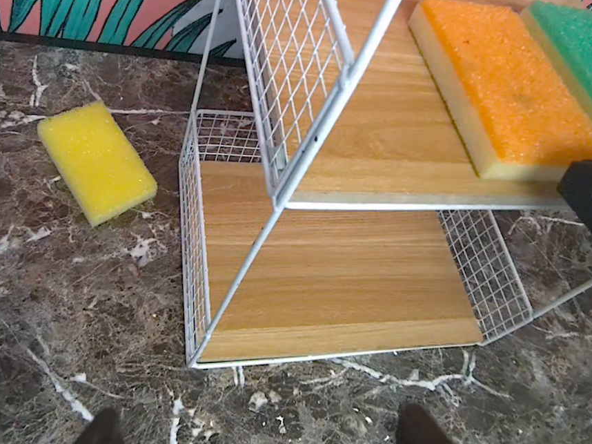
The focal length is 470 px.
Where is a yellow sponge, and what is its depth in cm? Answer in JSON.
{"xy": [99, 161], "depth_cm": 45.3}
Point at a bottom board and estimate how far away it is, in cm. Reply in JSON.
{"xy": [332, 287], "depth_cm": 45.4}
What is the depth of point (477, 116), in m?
0.239
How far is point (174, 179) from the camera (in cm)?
49.1
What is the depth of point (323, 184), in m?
0.211
